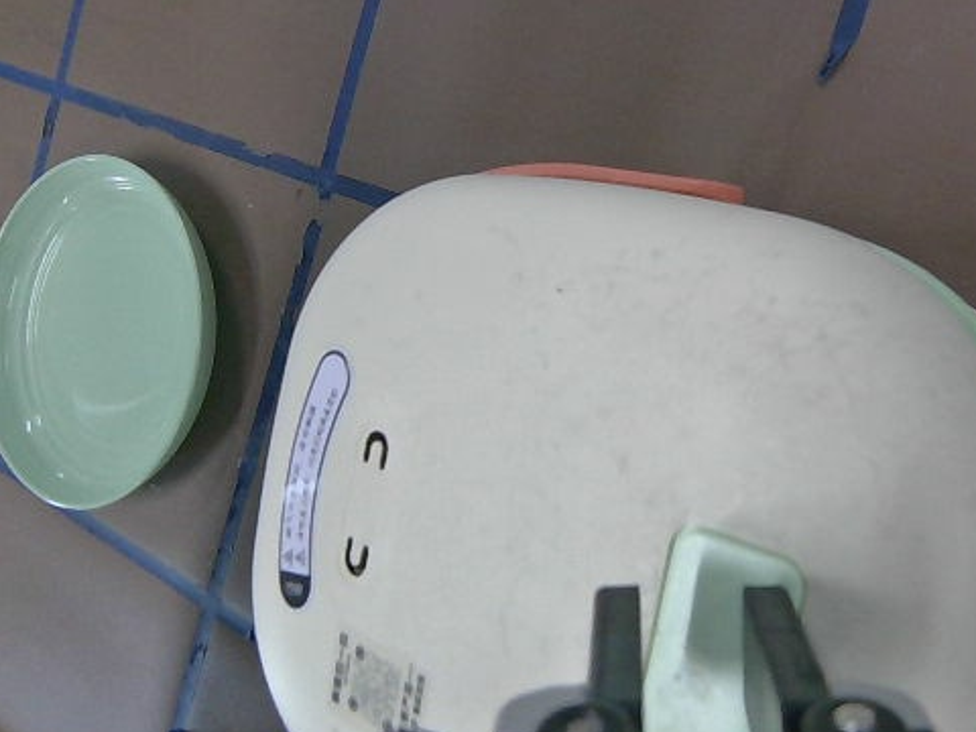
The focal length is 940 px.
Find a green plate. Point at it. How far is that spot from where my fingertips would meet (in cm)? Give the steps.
Where the fingertips would meet: pixel (691, 652), depth ≈ 16.0 cm
Green plate: pixel (94, 330), depth ≈ 55.1 cm
Forward = object depth - fingertip depth = 55.1 - 16.0 = 39.1 cm
Right of the fingertips ≈ -32.4 cm
Down from the fingertips ≈ -4.2 cm
Total distance = √(forward² + right² + down²) = √(39.1² + (-32.4)² + (-4.2)²) = 51.0 cm
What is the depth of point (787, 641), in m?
0.138
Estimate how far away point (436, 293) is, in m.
0.237
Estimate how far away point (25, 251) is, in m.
0.568
